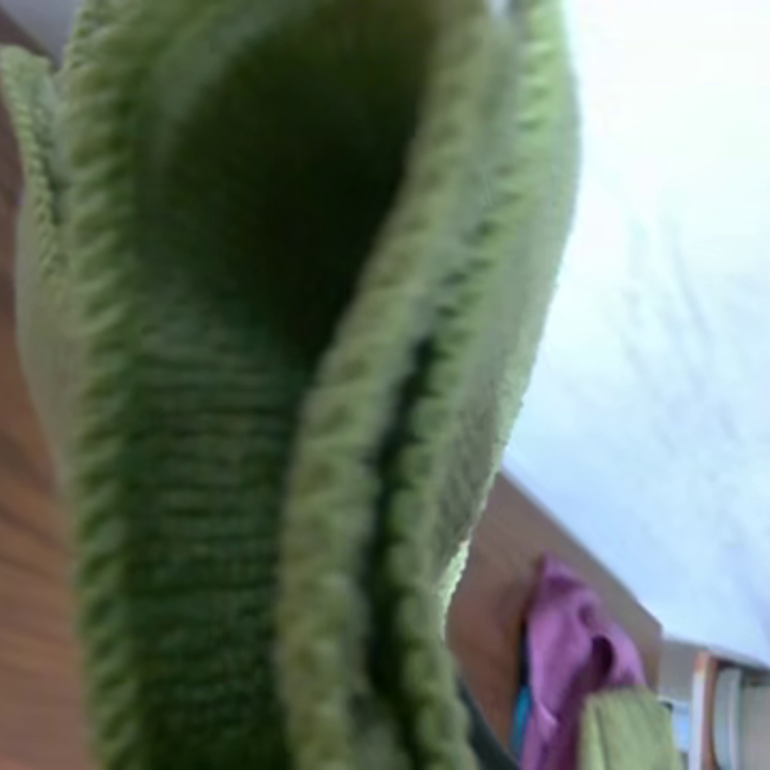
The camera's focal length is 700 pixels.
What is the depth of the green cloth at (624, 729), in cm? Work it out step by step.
True size ≈ 6.3 cm
Opposite edges: (582, 729), (670, 729)
Apparent size = 670 − 582 = 88 px
Distance from the camera = focal length × true size / apparent size = 700 × 6.3 / 88 = 50.1 cm
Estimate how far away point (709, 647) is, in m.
1.15
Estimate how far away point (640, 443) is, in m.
0.51
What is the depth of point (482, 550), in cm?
49.8
